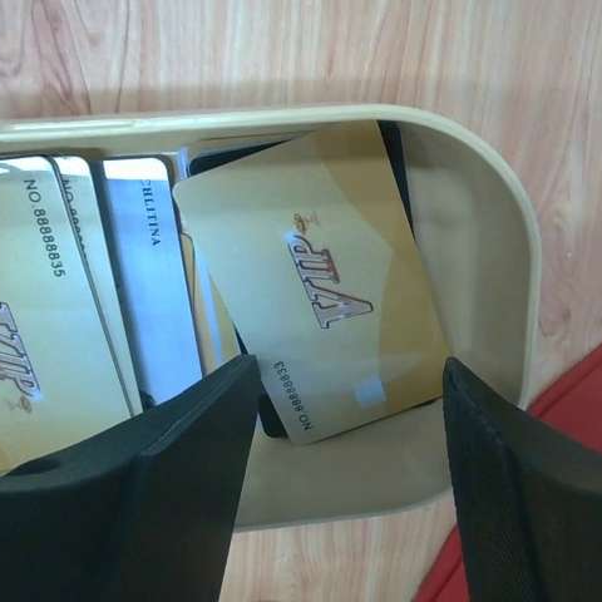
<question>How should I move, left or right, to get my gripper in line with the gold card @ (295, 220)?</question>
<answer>Left</answer>
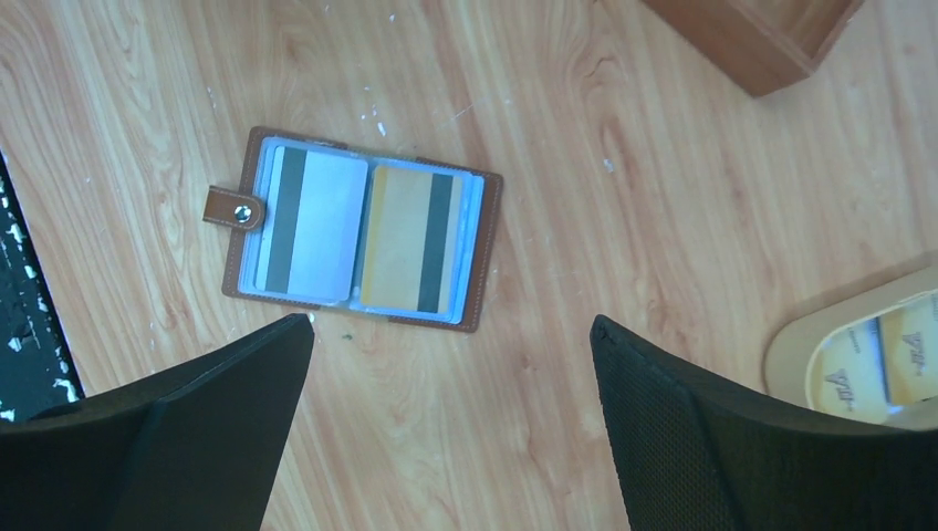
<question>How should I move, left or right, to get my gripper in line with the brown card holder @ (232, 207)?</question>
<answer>Left</answer>
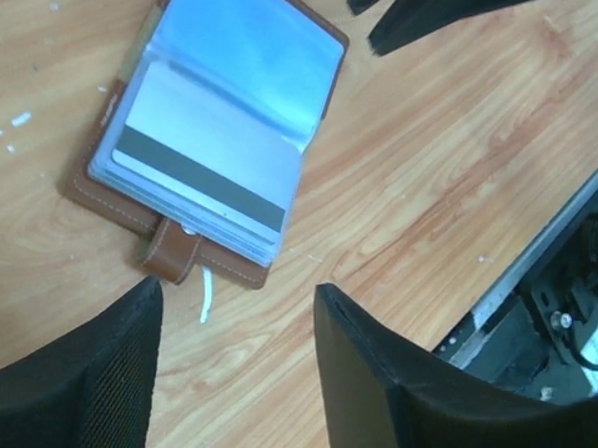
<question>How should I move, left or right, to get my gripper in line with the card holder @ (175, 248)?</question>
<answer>Left</answer>
